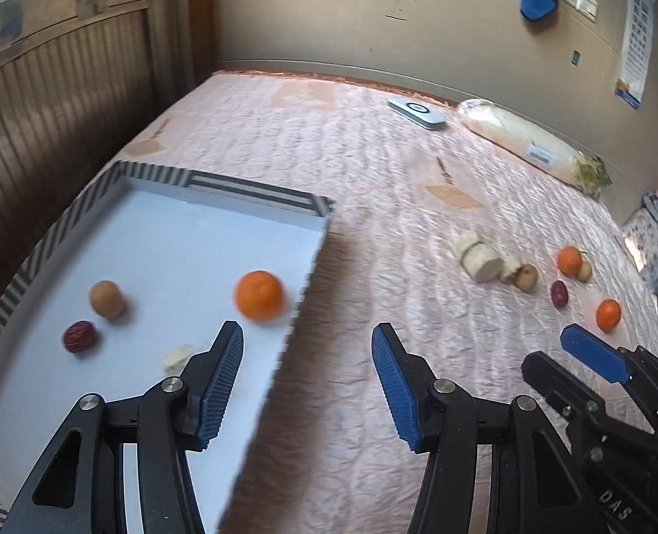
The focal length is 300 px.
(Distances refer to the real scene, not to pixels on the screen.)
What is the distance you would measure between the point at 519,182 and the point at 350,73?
52.6 cm

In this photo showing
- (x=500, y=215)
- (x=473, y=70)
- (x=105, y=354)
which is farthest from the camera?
(x=473, y=70)

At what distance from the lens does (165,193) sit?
9.60 inches

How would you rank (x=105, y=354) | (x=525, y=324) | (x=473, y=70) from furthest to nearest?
1. (x=473, y=70)
2. (x=525, y=324)
3. (x=105, y=354)

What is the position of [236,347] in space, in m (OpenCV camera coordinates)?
(-0.035, 0.031, 0.107)

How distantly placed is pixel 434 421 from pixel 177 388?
0.073 meters

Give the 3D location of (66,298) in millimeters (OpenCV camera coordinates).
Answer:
(-211, 28, 167)

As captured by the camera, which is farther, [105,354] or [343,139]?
[343,139]

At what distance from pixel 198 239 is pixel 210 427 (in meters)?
0.184

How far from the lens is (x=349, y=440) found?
0.496 feet

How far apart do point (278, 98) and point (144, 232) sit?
32.7 cm

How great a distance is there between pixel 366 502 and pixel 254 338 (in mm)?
126

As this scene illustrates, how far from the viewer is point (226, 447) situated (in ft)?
0.448

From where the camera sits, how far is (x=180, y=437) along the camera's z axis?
2.38 inches

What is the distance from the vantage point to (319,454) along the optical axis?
143 mm

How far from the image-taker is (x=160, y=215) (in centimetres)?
23.3

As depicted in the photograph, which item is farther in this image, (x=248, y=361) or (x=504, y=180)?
(x=504, y=180)

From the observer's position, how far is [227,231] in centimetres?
23.0

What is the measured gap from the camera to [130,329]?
16.7 cm

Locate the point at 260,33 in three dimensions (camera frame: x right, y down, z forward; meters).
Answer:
(-0.163, -0.603, 0.569)

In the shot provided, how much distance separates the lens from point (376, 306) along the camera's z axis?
0.209 metres

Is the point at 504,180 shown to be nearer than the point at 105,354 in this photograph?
No

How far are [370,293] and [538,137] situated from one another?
1.420 feet
